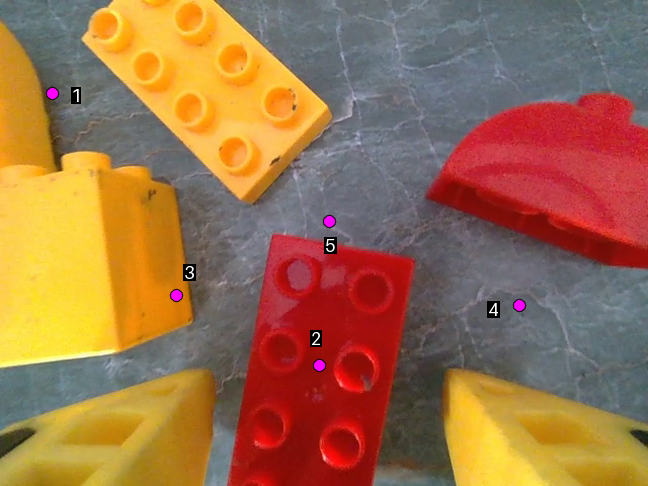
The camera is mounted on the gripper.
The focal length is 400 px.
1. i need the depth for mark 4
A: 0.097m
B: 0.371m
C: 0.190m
A
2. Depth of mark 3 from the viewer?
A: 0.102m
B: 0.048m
A
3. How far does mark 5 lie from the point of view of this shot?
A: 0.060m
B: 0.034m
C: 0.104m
C
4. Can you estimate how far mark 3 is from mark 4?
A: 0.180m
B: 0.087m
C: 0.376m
B
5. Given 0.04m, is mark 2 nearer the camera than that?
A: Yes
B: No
B
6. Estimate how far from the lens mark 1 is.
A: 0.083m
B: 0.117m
B
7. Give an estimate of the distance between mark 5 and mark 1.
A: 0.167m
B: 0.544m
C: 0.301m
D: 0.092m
D
